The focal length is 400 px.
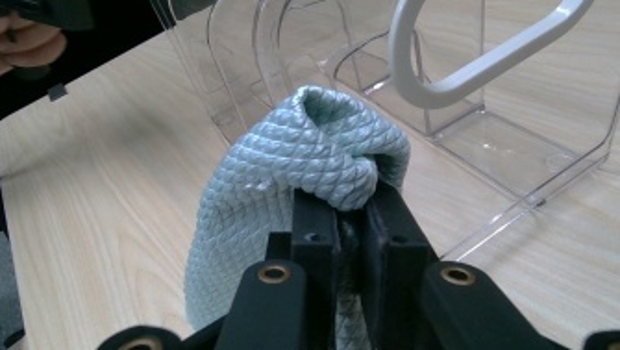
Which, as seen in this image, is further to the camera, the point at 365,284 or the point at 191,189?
the point at 191,189

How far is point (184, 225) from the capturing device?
25.5cm

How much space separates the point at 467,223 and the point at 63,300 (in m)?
0.232

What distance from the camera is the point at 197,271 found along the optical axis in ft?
0.384

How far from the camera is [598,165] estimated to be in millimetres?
203

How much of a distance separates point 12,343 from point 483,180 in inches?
48.07

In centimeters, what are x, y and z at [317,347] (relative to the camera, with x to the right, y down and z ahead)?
(0.1, 3.3, 7.7)

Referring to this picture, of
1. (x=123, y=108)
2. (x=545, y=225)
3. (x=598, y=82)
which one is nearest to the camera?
(x=545, y=225)

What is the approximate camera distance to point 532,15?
32.9 centimetres

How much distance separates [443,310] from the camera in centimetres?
6.0

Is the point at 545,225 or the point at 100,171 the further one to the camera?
the point at 100,171

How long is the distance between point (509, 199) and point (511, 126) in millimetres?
59

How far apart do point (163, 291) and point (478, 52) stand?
277mm

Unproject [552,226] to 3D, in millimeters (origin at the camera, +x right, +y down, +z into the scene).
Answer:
(111, 24, 185)

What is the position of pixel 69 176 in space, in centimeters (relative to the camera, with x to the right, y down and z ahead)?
(-20.7, 0.2, 34.0)

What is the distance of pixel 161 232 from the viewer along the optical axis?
25.5cm

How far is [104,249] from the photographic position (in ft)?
0.848

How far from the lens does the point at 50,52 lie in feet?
0.959

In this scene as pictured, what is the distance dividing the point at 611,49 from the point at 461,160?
0.141 m

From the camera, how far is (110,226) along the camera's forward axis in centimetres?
27.4

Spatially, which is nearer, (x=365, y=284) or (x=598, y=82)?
(x=365, y=284)

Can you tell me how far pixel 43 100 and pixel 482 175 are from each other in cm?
52.7

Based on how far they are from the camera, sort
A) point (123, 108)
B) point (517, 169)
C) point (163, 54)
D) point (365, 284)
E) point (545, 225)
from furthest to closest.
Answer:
point (163, 54) > point (123, 108) > point (517, 169) > point (545, 225) > point (365, 284)
